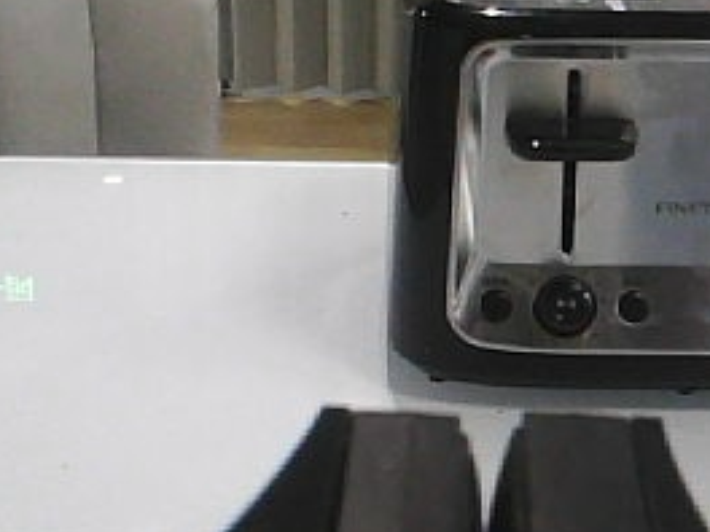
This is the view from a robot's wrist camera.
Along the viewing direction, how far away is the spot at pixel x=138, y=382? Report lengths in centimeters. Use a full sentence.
The z-distance from the camera to the spot at pixel x=138, y=382 is 61.5 centimeters.
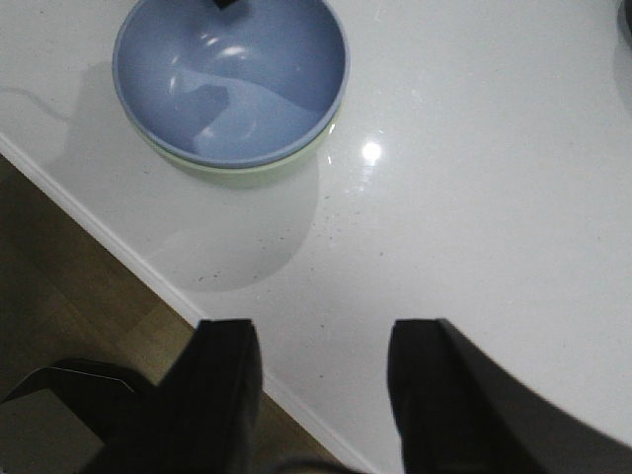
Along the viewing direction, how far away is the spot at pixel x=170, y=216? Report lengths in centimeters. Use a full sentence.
The z-distance from the camera to the spot at pixel x=170, y=216 is 31.7 centimeters.
